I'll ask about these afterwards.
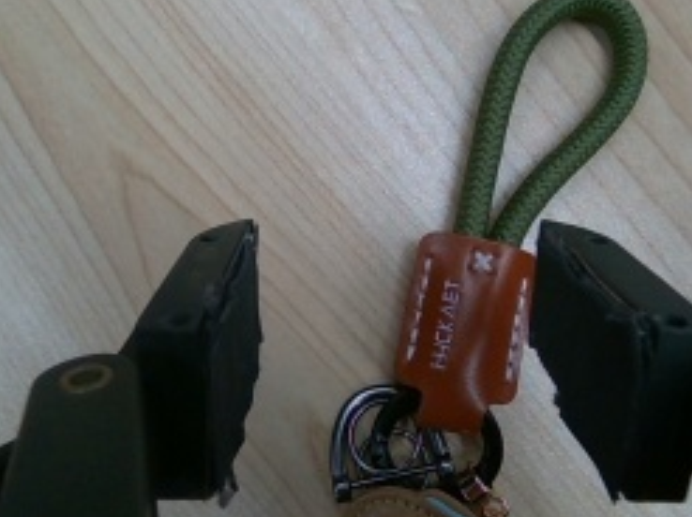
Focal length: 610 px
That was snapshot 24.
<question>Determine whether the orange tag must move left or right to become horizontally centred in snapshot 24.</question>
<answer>Left.</answer>
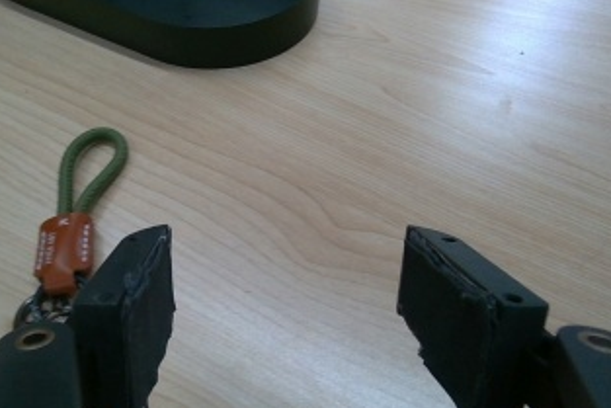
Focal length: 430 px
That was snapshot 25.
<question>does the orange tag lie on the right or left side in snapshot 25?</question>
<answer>Left.</answer>
